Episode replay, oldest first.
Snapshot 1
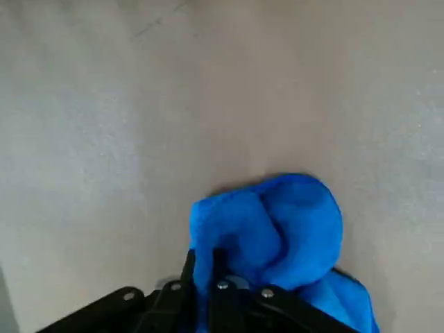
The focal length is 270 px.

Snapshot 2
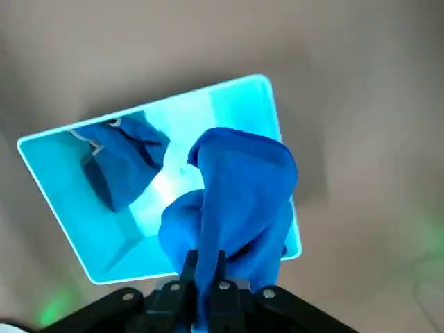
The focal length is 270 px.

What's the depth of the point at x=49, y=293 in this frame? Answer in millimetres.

It's roughly 579 mm from the lens.

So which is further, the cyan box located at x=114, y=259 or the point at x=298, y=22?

The cyan box located at x=114, y=259 is the farther one.

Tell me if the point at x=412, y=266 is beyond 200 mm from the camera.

yes

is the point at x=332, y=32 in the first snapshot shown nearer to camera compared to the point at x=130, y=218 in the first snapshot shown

yes

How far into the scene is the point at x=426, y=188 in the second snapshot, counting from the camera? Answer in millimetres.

It's roughly 408 mm from the lens.

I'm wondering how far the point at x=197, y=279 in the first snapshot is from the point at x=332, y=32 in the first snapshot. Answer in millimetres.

About 135 mm, straight-line.

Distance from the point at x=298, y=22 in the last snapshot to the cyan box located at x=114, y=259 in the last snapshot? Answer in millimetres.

Roughly 453 mm in a straight line.

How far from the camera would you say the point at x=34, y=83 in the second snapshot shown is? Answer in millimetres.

Estimated at 408 mm.

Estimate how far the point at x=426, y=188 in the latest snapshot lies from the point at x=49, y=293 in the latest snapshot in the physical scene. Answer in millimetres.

Roughly 750 mm in a straight line.

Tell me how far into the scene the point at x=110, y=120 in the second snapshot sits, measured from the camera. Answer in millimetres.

I'd estimate 385 mm.

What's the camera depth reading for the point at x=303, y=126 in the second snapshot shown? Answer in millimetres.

I'd say 391 mm.

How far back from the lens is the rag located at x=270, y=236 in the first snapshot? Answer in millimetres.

About 144 mm from the camera.

